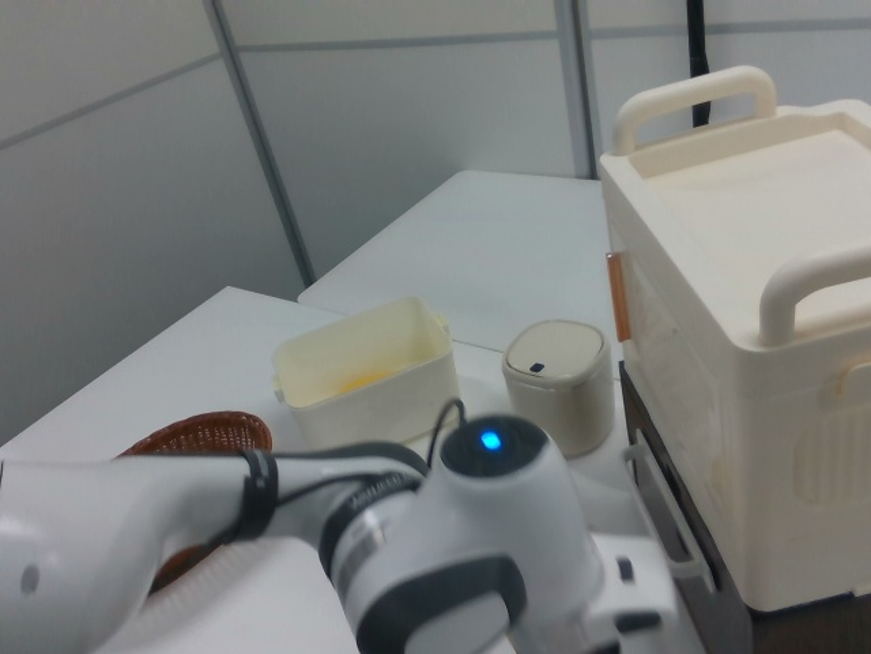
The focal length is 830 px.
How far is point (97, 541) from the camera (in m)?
0.42
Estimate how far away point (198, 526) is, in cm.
55.0
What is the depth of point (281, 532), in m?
0.60
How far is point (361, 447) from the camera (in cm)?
62.5
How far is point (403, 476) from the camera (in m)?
0.60
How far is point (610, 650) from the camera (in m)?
0.62
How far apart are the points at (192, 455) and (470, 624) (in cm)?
21.5
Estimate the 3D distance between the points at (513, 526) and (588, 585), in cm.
9.4
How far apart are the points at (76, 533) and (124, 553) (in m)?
0.03
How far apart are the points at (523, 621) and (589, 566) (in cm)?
6.0
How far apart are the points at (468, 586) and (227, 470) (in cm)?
17.8
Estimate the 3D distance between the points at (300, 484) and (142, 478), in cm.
13.0
